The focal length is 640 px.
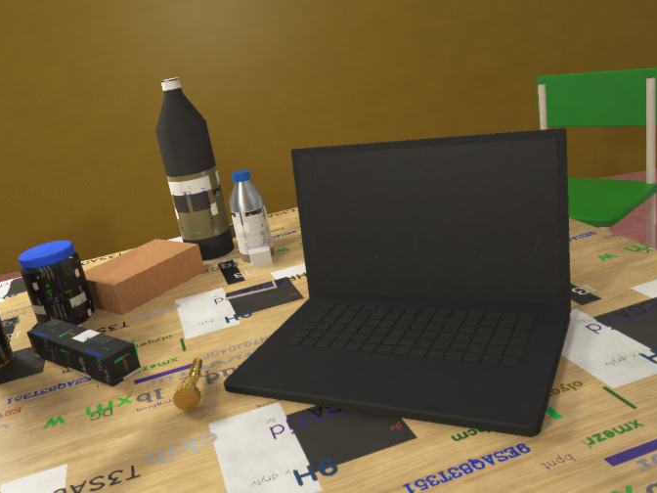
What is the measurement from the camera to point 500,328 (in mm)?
717

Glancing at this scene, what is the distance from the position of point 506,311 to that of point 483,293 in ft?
0.111

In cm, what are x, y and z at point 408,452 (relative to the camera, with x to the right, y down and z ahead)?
(6.9, 17.8, 56.3)

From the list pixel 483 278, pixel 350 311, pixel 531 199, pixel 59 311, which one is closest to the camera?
pixel 531 199

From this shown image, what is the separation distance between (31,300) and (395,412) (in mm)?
595

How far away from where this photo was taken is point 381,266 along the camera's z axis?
816 millimetres

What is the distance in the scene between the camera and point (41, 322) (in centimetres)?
93.1

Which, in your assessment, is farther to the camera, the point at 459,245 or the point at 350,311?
the point at 350,311

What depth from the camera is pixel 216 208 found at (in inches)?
43.76

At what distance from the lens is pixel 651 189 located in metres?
2.254

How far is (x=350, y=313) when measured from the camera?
31.78 inches

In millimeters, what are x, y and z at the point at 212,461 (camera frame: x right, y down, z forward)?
(-107, 198, 591)

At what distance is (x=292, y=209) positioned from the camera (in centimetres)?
134.0

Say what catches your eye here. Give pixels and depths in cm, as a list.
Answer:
- box (143,274): 97.7 cm

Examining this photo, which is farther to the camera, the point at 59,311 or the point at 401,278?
the point at 59,311

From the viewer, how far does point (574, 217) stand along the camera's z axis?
212.2cm

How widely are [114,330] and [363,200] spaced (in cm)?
40.4

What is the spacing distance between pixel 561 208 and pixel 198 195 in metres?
0.608
